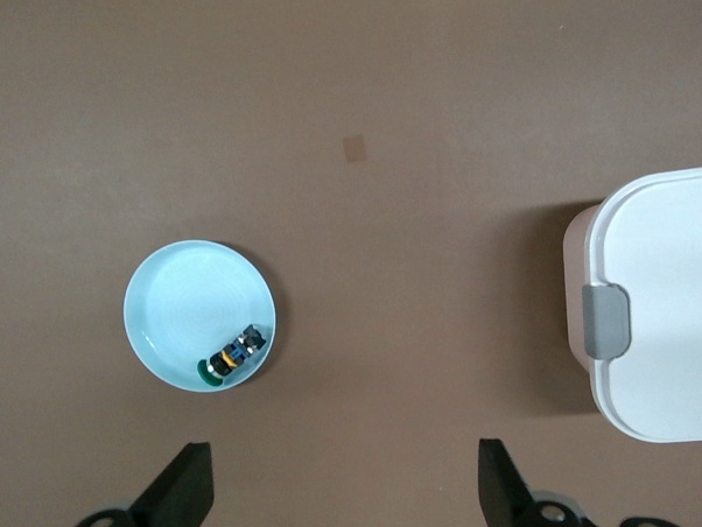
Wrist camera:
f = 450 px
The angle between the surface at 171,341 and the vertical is 88°.
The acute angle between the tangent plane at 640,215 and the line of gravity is 89°.
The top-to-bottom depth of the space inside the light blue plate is 0.6 inches.
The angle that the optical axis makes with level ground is 82°.
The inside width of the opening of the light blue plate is 6.8 inches.
